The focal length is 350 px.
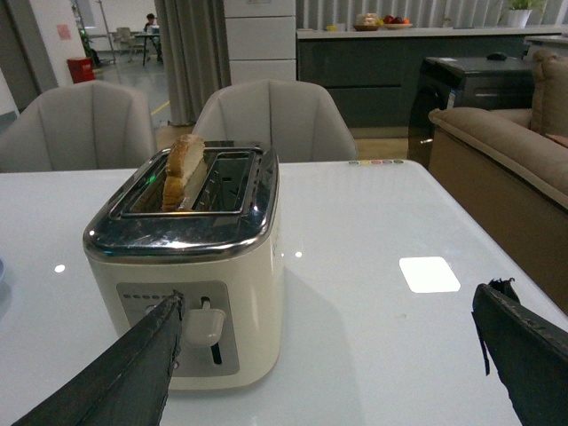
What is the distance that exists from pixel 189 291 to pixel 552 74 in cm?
178.5

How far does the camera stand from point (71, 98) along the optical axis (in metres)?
1.027

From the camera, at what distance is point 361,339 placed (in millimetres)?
413

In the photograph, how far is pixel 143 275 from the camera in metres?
0.253

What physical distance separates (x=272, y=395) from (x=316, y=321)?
0.359 feet

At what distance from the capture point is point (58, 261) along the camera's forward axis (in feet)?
1.816

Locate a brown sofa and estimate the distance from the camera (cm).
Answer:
[497,151], 123.3 cm

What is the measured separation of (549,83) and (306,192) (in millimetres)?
1353

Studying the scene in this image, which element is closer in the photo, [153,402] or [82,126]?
[153,402]

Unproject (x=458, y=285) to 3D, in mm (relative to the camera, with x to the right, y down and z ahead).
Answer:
(243, 95, 491)

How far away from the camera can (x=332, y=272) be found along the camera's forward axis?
519mm

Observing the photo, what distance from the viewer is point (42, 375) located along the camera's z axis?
0.382m

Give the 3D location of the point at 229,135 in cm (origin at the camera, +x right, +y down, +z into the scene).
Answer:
(-15.9, -23.5, 101.4)

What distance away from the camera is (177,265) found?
9.79 inches

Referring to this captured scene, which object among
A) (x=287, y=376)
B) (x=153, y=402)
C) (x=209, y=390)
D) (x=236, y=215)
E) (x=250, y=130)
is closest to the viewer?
(x=153, y=402)

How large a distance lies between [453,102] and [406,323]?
5.438ft

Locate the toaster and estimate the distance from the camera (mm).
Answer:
(191,266), 250 mm

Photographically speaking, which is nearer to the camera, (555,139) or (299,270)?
(299,270)

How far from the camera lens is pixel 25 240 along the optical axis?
1.988 ft
